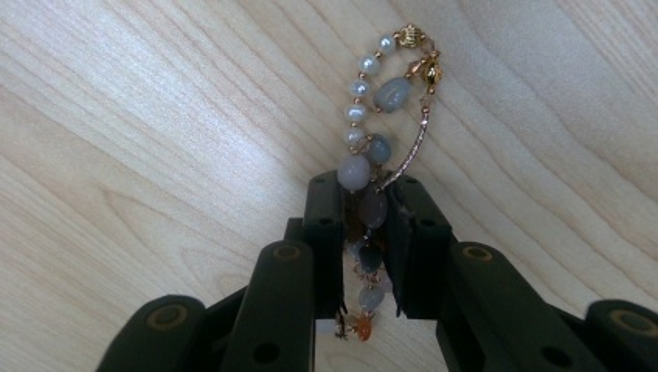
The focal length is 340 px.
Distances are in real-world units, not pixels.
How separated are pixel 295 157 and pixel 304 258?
0.04 meters

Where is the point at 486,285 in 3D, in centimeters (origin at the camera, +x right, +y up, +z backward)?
(2.8, -1.8, -6.0)

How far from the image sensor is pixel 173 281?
11.9cm

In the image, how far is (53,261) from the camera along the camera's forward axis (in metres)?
0.12

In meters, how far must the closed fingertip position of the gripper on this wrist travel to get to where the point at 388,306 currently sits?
0.04

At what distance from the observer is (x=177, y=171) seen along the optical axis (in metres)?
0.11

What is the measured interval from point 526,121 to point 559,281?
60mm

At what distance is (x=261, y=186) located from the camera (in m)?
0.11

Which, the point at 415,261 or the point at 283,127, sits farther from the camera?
the point at 283,127

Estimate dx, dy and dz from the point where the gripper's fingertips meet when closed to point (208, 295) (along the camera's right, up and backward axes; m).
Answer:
(-0.052, -0.033, -0.008)

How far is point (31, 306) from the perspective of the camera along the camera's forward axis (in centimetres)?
12.2

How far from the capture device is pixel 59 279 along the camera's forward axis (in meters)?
0.12

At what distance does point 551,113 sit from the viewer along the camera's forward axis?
100 mm

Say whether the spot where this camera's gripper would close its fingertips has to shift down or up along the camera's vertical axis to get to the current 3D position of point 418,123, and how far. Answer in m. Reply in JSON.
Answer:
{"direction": "up", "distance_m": 0.025}

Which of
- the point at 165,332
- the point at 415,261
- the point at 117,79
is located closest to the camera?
the point at 165,332

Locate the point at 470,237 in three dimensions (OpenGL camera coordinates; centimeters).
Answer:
(4.8, -1.8, -11.3)

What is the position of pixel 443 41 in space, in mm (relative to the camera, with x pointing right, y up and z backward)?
(32, 41, -95)

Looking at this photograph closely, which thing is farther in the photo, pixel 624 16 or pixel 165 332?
pixel 624 16

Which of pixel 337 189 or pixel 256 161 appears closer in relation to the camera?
pixel 337 189

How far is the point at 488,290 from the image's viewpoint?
0.06 metres

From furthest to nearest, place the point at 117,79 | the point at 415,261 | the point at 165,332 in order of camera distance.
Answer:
the point at 117,79 > the point at 415,261 > the point at 165,332

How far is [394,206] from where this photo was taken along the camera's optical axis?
8.2 cm

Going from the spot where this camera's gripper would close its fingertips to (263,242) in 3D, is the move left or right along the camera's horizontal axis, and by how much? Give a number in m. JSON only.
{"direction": "left", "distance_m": 0.031}

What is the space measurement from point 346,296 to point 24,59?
0.12 m

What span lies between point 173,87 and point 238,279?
66 millimetres

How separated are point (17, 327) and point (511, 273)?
166 mm

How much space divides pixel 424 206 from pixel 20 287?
142mm
